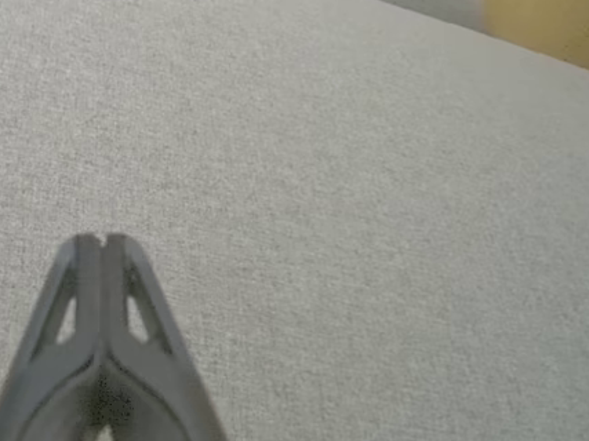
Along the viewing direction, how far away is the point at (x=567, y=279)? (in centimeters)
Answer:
The depth is 34.9 centimeters.
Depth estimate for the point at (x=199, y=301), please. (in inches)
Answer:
9.3 inches, roughly.
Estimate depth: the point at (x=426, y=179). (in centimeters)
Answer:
It's 34.8 centimeters away.
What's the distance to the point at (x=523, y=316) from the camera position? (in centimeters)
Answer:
Close to 31.6 centimeters.
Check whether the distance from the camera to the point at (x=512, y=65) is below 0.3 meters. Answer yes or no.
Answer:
No
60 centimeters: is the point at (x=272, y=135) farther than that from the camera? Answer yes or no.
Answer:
No
